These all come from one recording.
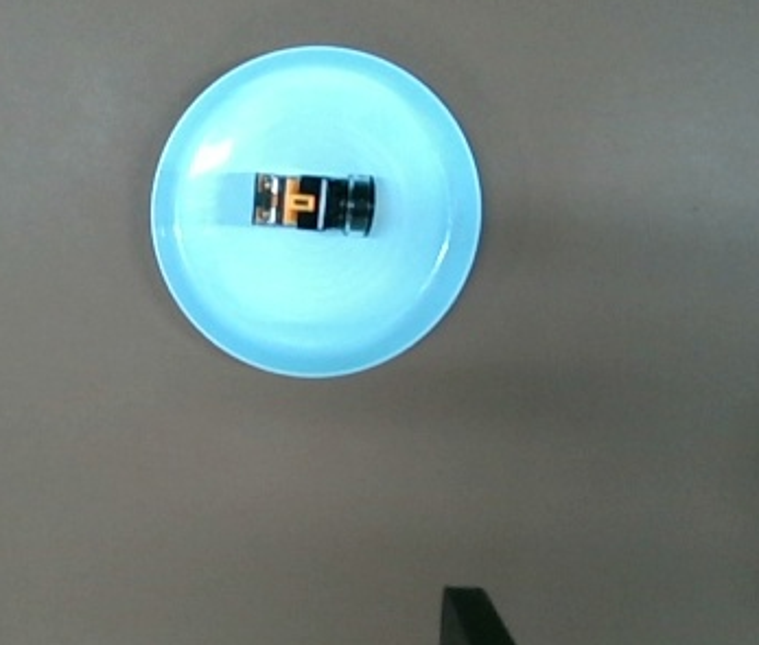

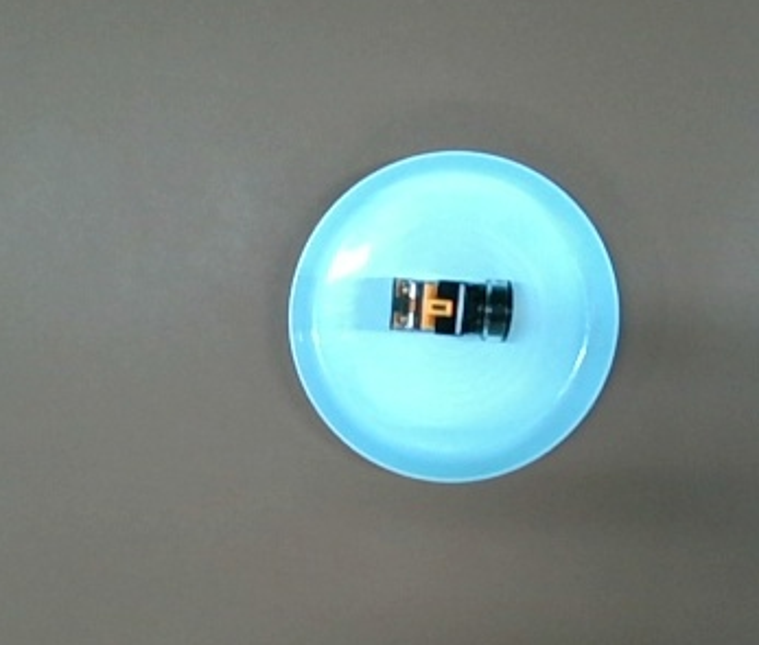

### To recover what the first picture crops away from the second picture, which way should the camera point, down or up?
Up.

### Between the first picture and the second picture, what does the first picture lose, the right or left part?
Left.

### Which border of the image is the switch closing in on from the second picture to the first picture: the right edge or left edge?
Left edge.

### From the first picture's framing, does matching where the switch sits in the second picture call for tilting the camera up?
Yes.

